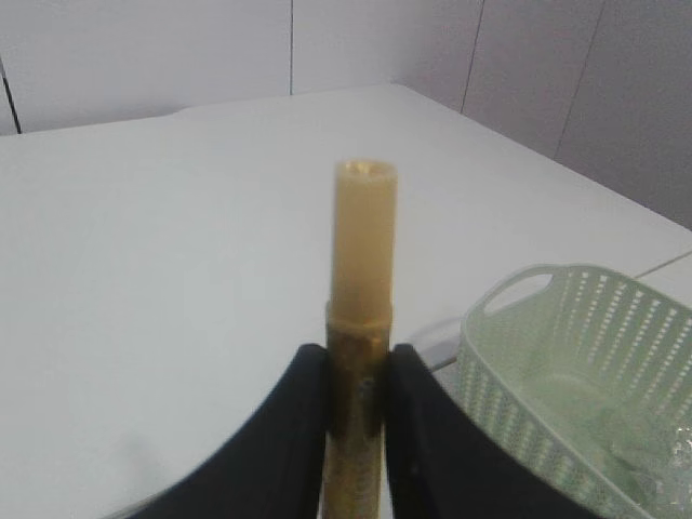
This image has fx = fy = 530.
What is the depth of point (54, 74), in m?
0.694
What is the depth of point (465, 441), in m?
0.080
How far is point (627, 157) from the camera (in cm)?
115.7
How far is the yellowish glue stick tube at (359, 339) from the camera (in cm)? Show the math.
Actual size ≈ 1.3 cm
Edge pixels: (327, 338), (389, 340)
Size in the image = √((389 - 327)² + (340 - 338)²) = 62 px
Distance = focal length · actual size / size in the image = 530 · 1.3 / 62 = 11.1 cm
